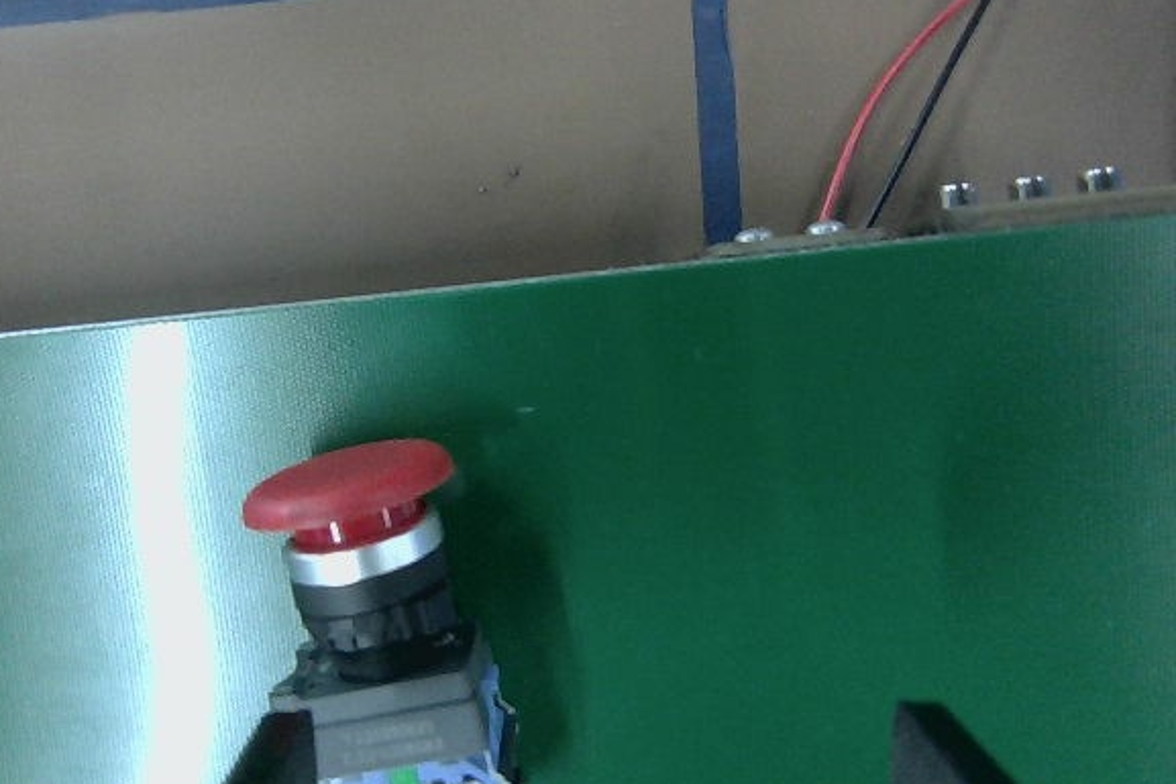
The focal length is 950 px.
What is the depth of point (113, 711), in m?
0.201
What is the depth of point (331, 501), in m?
0.169
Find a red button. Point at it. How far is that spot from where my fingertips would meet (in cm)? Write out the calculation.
Where the fingertips would meet: at (597, 728), depth ≈ 16.0 cm
Red button: at (349, 497), depth ≈ 16.9 cm
Forward = object depth - fingertip depth = 16.9 - 16.0 = 0.9 cm
Right of the fingertips ≈ -4.4 cm
Down from the fingertips ≈ -3.8 cm
Straight-line distance = sqrt(forward^2 + right^2 + down^2) = sqrt(0.9^2 + (-4.4)^2 + (-3.8)^2) = 5.9 cm
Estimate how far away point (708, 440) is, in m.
0.190
